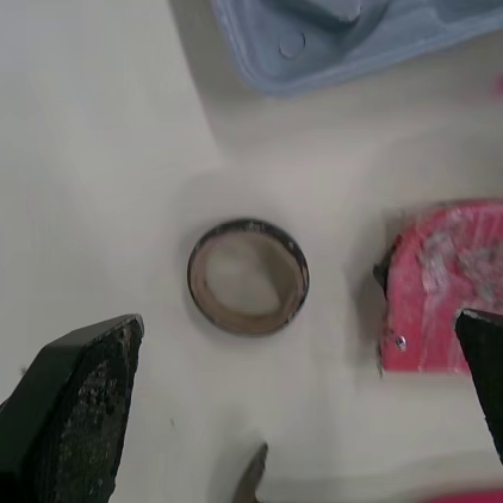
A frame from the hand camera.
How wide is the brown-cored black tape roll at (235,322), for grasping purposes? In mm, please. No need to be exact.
41 millimeters
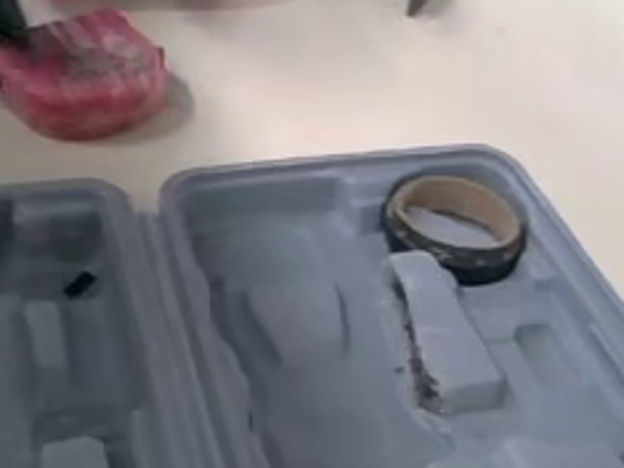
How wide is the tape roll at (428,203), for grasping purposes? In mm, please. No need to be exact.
43 millimeters
